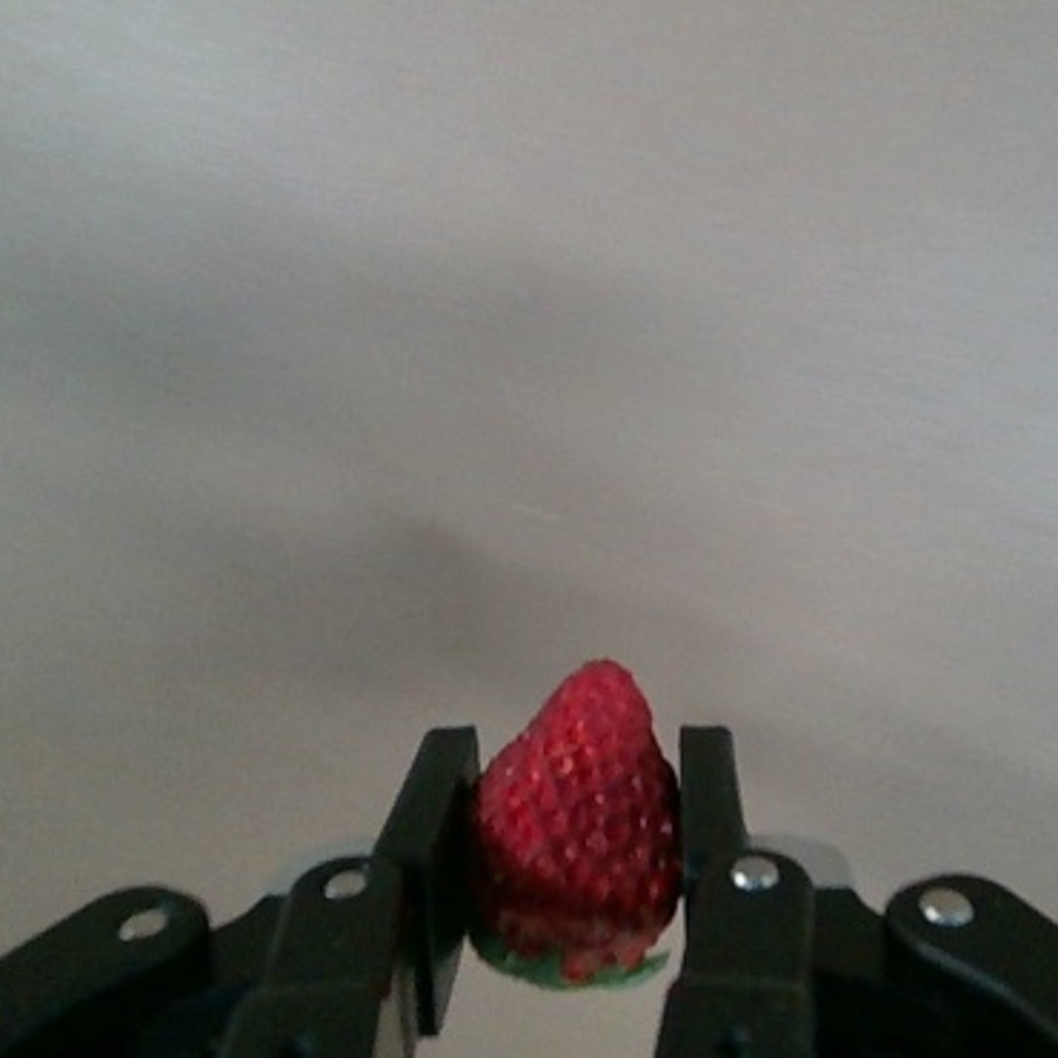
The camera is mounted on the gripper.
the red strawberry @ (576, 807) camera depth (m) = 0.14
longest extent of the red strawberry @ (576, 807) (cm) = 4
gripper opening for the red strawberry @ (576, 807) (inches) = 1
